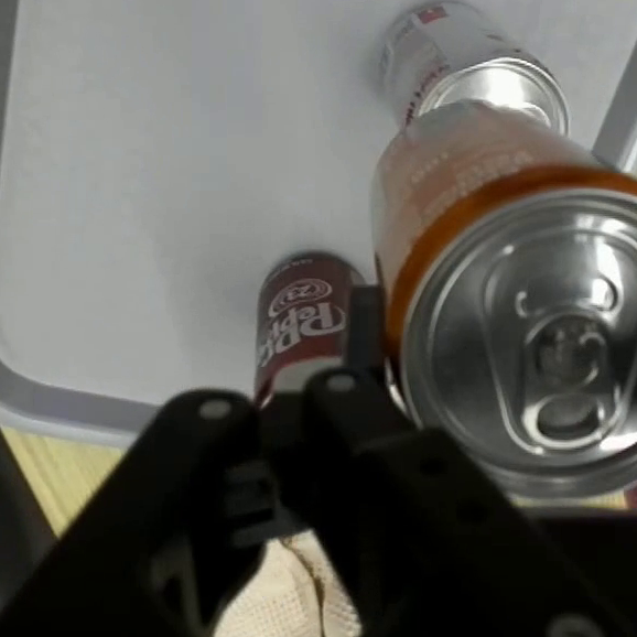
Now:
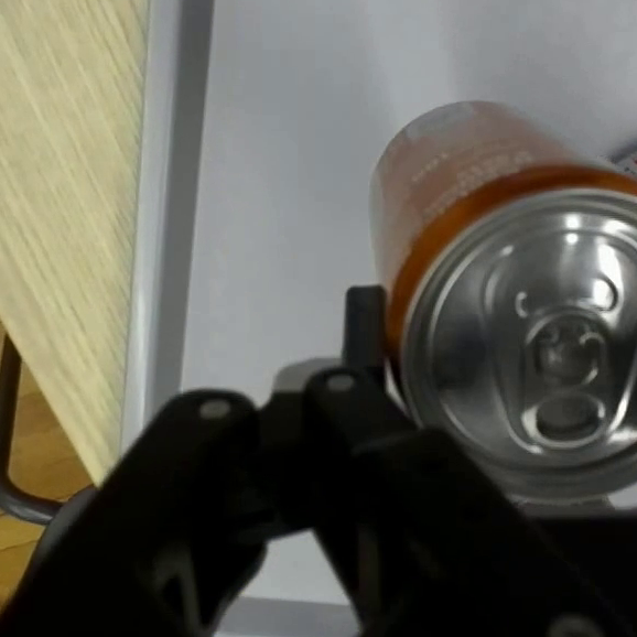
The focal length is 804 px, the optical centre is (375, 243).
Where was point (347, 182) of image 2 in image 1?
[164, 5]
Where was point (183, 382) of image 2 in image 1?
[3, 179]
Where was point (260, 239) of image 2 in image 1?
[80, 50]
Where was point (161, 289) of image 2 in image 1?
out of view
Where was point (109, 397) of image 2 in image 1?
out of view
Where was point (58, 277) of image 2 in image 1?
out of view
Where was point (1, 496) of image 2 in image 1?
out of view
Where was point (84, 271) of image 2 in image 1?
out of view
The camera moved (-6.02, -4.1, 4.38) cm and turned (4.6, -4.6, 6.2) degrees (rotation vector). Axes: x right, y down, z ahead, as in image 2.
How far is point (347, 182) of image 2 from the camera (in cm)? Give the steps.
In image 1: (164, 5)
Lens distortion: small
Corrected for the turn = (164, 5) rotated by (-4.6, 4.6, -6.2) degrees = (215, 97)
Disparity in x = 215 − 347 = -132 px
Pixels from centre = 215 − 375 = -160 px
Depth = (focal length × move right − pixels from centre × move ahead) / disparity = (804 × (-6.02) − (-160) × 4.38) / (-132) = (-4840.08 − (-700.8)) / (-132) = -4139.28 / (-132) = 31.4 cm
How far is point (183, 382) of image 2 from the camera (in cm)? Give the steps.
In image 1: (3, 179)
Lens distortion: small
Corrected for the turn = (3, 179) rotated by (-4.6, 4.6, -6.2) degrees = (78, 280)
Disparity in x = 78 − 183 = -105 px
Pixels from centre = 78 − 375 = -297 px
Depth = (focal length × move right − pixels from centre × move ahead) / disparity = (804 × (-6.02) − (-297) × 4.38) / (-105) = (-4840.08 − (-1300.86)) / (-105) = -3539.22 / (-105) = 33.7 cm
